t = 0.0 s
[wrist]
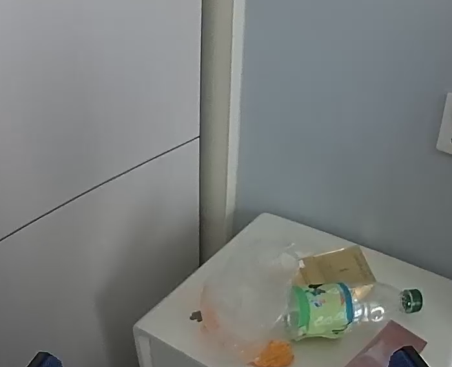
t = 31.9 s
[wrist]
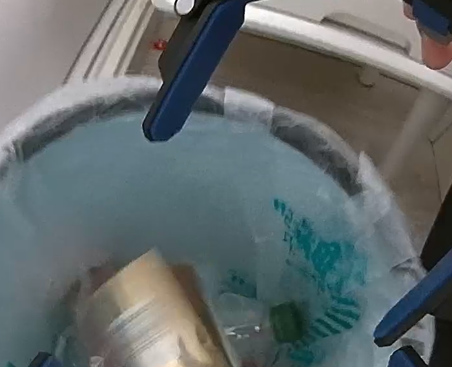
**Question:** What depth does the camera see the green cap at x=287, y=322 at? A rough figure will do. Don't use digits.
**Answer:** two hundred ninety-one millimetres

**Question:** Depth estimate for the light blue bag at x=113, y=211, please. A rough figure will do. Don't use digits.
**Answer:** two hundred fifty-four millimetres

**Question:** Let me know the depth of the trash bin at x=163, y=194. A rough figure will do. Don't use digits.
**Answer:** two hundred fifty-seven millimetres

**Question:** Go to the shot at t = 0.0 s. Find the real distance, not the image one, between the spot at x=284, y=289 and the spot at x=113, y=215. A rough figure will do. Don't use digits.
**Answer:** two hundred sixty-five millimetres

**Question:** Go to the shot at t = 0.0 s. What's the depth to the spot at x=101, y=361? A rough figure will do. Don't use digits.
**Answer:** six hundred nine millimetres

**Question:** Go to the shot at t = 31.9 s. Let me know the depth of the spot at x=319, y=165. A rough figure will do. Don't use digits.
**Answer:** two hundred seventeen millimetres

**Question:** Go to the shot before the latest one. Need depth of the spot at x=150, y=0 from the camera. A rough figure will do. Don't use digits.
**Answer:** five hundred eleven millimetres

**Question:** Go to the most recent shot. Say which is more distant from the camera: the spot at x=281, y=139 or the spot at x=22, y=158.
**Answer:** the spot at x=281, y=139

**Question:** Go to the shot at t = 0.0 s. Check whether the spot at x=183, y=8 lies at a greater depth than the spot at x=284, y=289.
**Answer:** yes

